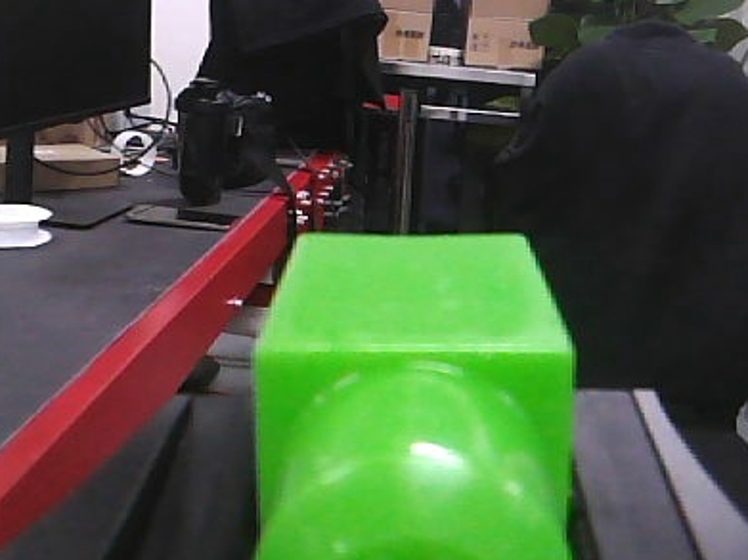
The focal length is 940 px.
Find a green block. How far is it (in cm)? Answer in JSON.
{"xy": [410, 344], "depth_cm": 8.4}
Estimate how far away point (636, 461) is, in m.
0.093
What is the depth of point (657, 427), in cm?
10.0
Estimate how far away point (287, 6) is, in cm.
201.7
